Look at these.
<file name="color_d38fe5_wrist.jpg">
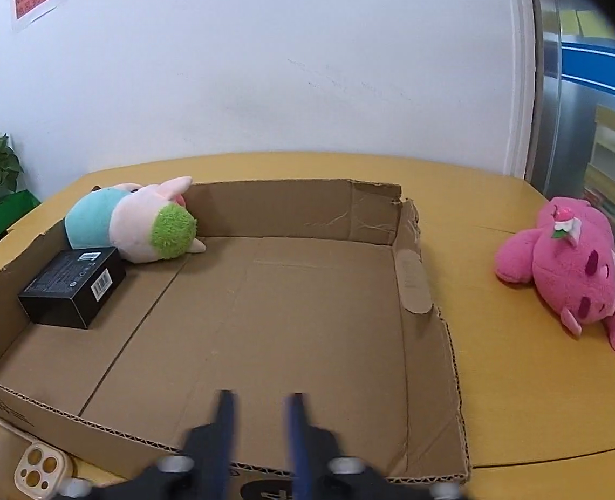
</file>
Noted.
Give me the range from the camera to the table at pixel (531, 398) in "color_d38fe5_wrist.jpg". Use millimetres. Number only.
228
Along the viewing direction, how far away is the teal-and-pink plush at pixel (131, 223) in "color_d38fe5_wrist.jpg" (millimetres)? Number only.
346
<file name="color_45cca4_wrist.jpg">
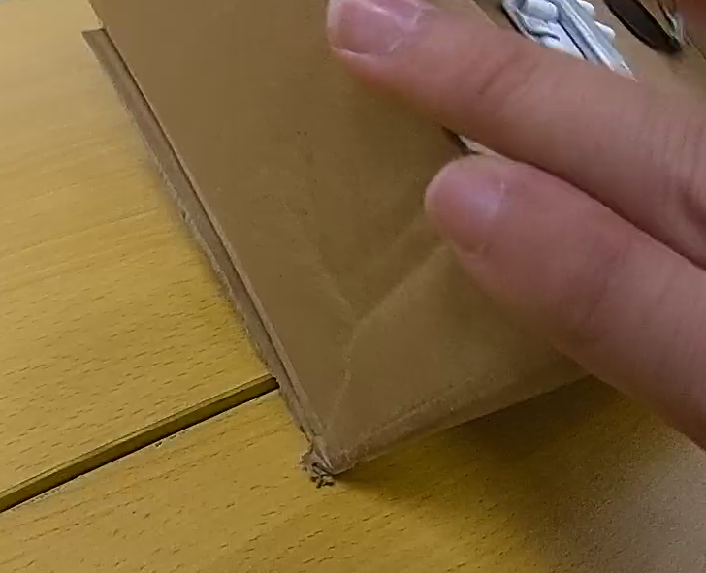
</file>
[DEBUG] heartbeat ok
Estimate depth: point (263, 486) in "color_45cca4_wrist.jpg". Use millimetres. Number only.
119
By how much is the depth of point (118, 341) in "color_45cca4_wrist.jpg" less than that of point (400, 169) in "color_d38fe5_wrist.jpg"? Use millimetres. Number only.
616
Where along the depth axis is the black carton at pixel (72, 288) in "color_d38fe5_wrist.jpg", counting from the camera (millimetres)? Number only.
279
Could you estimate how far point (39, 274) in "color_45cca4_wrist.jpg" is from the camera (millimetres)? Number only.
165
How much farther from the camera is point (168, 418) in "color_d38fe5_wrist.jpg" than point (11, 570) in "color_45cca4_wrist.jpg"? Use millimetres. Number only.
115
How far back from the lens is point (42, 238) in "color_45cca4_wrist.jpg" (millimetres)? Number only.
179
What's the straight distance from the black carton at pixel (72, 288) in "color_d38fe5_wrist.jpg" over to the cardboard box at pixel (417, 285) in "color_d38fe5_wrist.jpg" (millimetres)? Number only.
327
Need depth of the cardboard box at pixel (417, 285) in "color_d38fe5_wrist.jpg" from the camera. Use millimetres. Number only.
244
